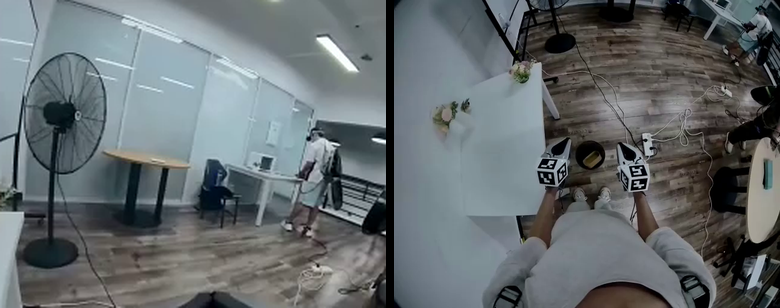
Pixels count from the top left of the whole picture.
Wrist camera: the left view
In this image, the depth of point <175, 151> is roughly 331 cm.
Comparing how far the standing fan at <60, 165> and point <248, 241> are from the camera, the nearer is the standing fan at <60, 165>.
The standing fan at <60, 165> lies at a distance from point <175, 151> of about 194 cm.
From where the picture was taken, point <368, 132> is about 488 cm away.
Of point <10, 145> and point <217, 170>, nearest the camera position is point <10, 145>.
